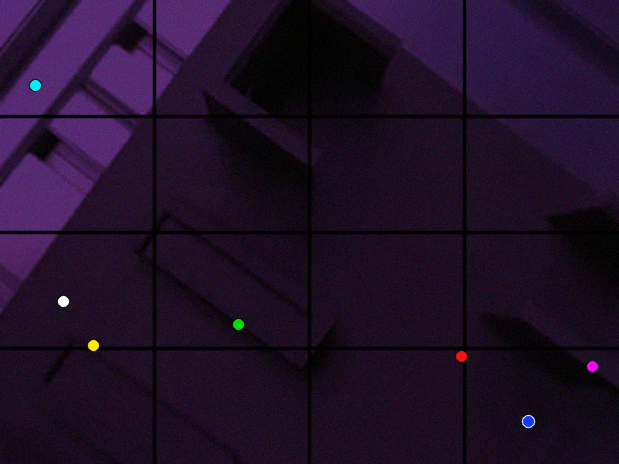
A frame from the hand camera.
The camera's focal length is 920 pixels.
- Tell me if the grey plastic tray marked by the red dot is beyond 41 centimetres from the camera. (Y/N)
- N
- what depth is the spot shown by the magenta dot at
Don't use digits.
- twenty-one centimetres
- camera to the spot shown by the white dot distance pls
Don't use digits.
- twenty-five centimetres
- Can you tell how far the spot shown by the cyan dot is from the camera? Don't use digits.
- twenty-six centimetres
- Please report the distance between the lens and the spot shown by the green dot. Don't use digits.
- twenty-five centimetres
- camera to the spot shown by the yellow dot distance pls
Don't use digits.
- twenty-five centimetres
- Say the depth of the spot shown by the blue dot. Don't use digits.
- twenty-five centimetres
